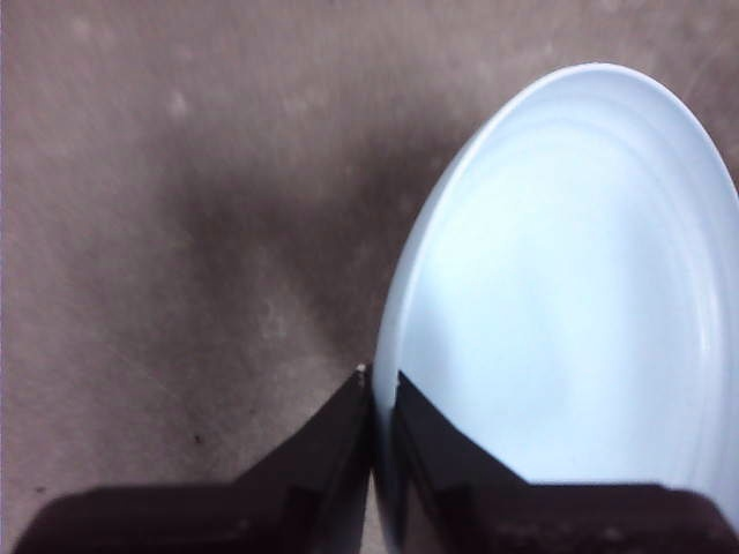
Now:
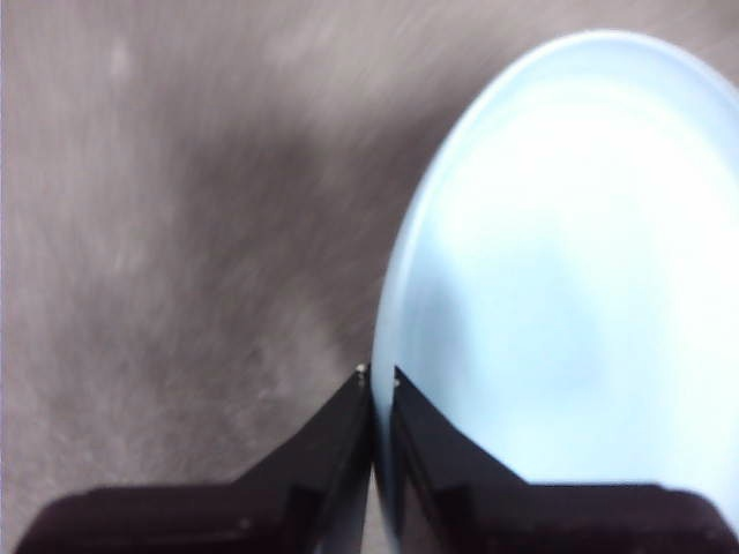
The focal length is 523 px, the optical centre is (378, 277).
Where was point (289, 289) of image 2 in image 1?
[289, 272]
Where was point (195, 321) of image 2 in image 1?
[223, 291]
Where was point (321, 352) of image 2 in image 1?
[310, 316]
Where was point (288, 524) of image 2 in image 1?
on the gripper
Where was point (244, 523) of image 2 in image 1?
on the gripper
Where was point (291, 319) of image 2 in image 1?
[290, 292]
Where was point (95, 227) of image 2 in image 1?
[154, 224]
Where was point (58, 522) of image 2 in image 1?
on the gripper
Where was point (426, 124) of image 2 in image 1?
[388, 168]
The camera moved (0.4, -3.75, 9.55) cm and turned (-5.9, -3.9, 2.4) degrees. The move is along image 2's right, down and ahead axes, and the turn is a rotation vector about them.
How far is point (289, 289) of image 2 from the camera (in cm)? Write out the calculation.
Match in image 1: (289, 272)
Lens distortion: small
Corrected for the turn = (289, 272) rotated by (5.9, 3.9, -2.4) degrees = (324, 221)
Shift in y = 221 − 289 = -68 px
Pixels from centre = 221 − 277 = -56 px
Depth = (focal length × move down − pixels from centre × move ahead) ÷ shift = (523 × (-3.75) − (-56) × 9.55) ÷ (-68) = (-1961.25 − (-534.8)) ÷ (-68) = -1426.45 ÷ (-68) = 21.0 cm
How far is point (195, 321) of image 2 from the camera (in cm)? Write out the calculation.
Match in image 1: (223, 291)
Lens distortion: small
Corrected for the turn = (223, 291) rotated by (5.9, 3.9, -2.4) degrees = (260, 243)
Shift in y = 243 − 321 = -78 px
Pixels from centre = 243 − 277 = -34 px
Depth = (focal length × move down − pixels from centre × move ahead) ÷ shift = (523 × (-3.75) − (-34) × 9.55) ÷ (-78) = (-1961.25 − (-324.7)) ÷ (-78) = -1636.55 ÷ (-78) = 21.0 cm
